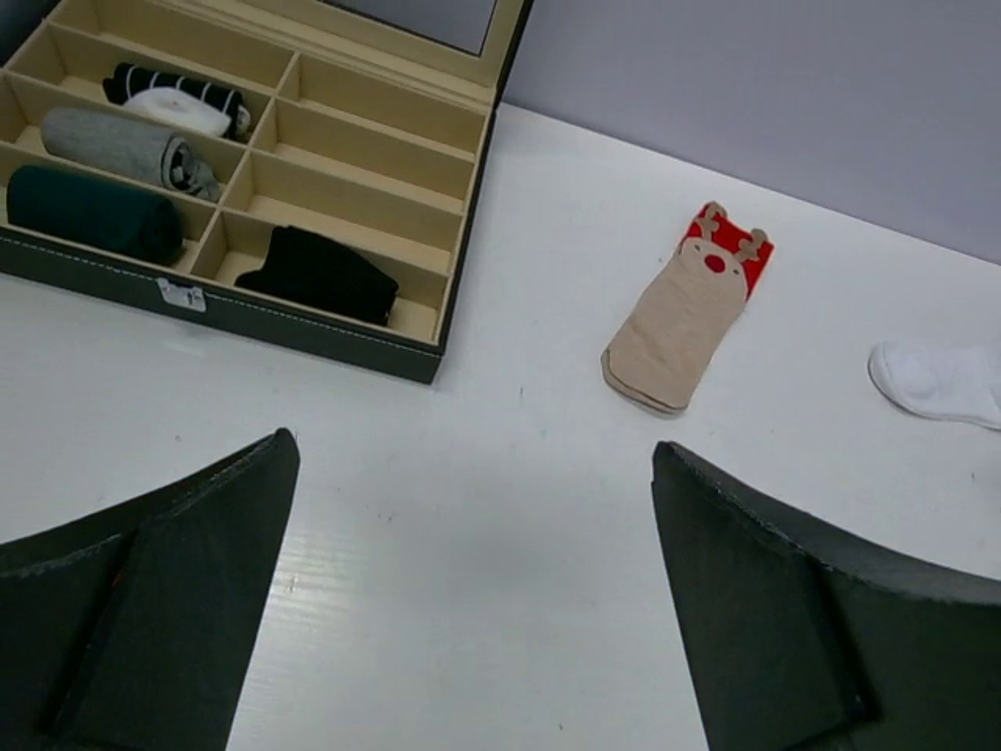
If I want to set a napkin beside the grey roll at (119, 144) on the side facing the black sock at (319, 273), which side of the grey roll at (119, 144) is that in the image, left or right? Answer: Right.
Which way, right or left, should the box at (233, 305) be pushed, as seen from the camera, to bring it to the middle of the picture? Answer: Right.
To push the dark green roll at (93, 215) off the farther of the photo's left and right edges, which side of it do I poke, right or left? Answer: Left.
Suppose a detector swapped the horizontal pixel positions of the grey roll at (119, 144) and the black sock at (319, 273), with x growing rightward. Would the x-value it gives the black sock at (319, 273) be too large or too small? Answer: Too small.
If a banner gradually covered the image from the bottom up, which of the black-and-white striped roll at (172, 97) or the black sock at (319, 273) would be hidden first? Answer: The black sock.
